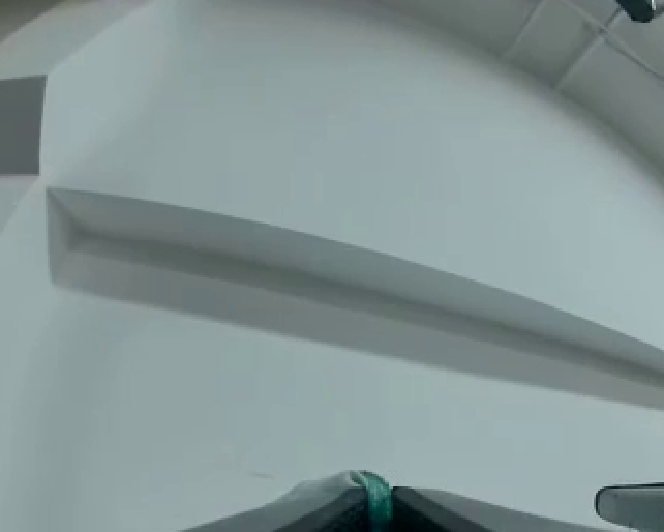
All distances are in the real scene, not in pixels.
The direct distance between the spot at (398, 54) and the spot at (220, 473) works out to 146.3 centimetres.
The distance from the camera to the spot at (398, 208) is 68.9 centimetres.
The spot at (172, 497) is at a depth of 45.5 centimetres.
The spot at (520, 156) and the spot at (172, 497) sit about 133.9 centimetres from each other.
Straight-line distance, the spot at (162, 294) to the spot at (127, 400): 23.3 centimetres.
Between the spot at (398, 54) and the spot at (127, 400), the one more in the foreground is the spot at (127, 400).
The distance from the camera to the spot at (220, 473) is 49.3 centimetres.
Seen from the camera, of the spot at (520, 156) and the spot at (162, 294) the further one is the spot at (520, 156).
